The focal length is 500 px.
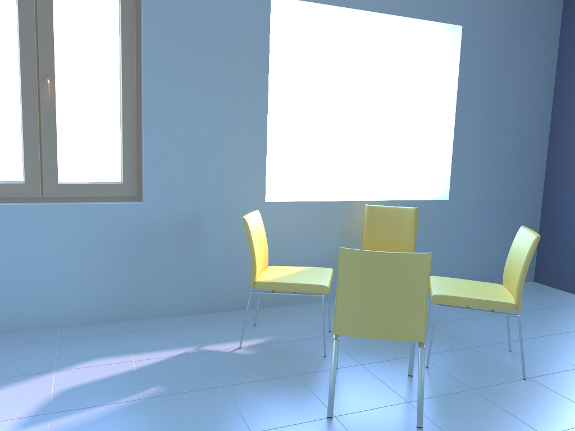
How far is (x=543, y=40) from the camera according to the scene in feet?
12.8

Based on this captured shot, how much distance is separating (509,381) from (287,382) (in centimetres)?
106

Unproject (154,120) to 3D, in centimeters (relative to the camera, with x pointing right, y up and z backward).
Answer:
(-77, 55, -288)

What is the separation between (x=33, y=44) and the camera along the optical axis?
2643 mm

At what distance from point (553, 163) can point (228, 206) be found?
2717mm

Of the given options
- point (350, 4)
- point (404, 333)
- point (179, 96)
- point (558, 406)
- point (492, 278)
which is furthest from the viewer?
point (492, 278)

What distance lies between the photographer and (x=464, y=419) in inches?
79.5

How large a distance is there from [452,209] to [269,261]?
152 cm

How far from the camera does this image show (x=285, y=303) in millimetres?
3368

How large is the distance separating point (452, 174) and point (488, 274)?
92 cm

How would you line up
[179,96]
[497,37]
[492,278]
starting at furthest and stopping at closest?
1. [492,278]
2. [497,37]
3. [179,96]

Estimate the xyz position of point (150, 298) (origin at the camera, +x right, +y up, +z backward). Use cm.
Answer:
(-83, -51, -302)

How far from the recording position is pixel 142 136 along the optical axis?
9.55 ft

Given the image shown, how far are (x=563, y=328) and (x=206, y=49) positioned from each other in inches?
110

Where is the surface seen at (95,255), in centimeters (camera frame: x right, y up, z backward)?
(-110, -23, -286)

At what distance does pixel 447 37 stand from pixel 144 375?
10.3ft

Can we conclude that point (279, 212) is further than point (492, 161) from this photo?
No

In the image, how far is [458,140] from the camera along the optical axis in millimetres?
3730

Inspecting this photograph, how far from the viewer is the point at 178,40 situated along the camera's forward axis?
287 centimetres

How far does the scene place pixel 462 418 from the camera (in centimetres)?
203

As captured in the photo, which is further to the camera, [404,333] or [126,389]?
[126,389]

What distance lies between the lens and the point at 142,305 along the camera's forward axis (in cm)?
300

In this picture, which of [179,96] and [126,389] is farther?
[179,96]
